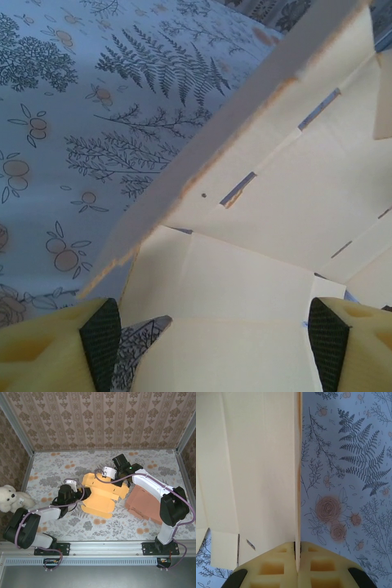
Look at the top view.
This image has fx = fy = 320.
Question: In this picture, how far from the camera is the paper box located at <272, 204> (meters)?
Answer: The estimated depth of the paper box located at <272, 204> from the camera is 0.156 m.

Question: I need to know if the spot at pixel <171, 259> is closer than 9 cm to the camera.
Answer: No

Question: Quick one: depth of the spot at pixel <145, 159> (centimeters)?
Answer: The spot at pixel <145, 159> lies at roughly 24.2 cm from the camera.

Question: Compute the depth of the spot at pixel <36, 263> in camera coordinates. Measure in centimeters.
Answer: In this image, the depth of the spot at pixel <36, 263> is roughly 16.7 cm.

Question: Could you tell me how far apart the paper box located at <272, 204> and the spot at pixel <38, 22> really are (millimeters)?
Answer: The spot at pixel <38, 22> lies at a distance from the paper box located at <272, 204> of about 232 mm.

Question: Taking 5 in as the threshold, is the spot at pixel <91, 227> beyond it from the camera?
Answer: Yes

